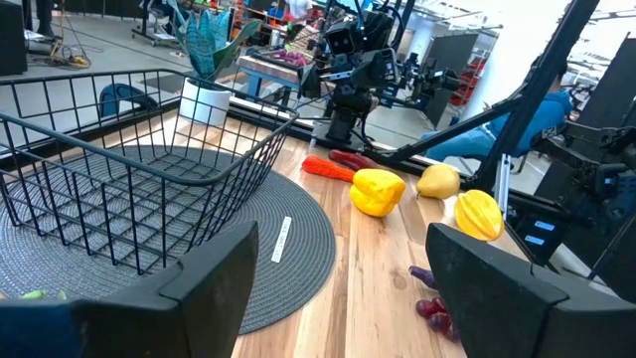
Seen from the reverse side of a transparent slide of this photo, which side of the potted plant is the pepper at (379, 187) on: left or right? Left.
If you reflected this image in a mirror held along its side edge, would the reflection show the pepper at (379, 187) to the left or right of the potted plant? Left.
Suppose the yellow fruit at (438, 184) gets flicked horizontally so it leaves the picture as soon as possible. Does it go right or left? Right.
